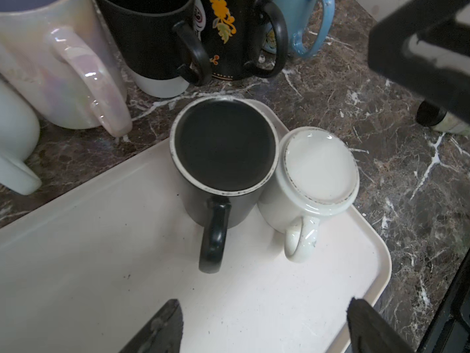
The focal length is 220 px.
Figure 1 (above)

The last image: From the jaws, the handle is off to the left as seen in the photo.
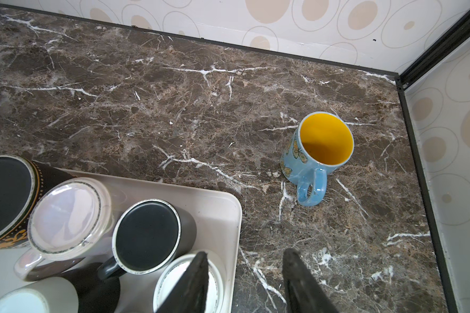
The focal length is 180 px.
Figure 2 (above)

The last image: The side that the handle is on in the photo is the right.
